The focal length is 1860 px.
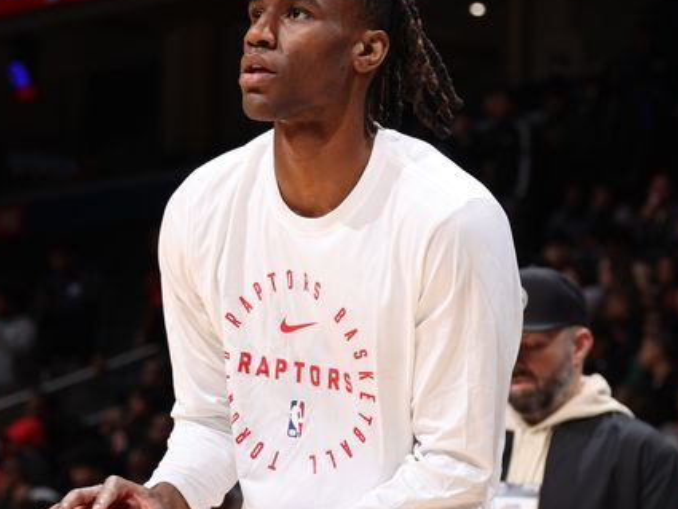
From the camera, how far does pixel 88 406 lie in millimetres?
16364

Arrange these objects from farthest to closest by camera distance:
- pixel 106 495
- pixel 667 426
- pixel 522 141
pixel 522 141 → pixel 667 426 → pixel 106 495

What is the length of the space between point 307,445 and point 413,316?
28cm

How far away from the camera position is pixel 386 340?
121 inches

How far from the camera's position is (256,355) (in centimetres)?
318

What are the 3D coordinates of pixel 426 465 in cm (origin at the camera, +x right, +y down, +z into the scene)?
(14, 33, 294)

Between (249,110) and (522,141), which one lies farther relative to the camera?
(522,141)

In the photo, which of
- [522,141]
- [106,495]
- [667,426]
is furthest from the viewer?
[522,141]

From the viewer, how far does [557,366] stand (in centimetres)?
473

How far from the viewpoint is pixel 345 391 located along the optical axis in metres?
3.08

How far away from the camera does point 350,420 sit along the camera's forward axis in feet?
10.1

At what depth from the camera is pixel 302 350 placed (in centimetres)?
312

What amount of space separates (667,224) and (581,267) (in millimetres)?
1115

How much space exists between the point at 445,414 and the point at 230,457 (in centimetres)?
48

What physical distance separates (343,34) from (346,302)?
448 mm

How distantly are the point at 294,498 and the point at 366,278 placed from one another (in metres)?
0.38

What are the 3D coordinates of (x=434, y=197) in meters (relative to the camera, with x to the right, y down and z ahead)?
(0.16, -0.09, 3.08)

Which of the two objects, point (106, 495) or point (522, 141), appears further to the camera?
point (522, 141)

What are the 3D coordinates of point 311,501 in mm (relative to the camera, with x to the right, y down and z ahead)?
(-45, 408, 3059)

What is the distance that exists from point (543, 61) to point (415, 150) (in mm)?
17007

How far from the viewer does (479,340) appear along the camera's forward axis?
299cm

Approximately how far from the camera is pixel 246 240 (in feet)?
10.6

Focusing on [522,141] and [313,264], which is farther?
[522,141]
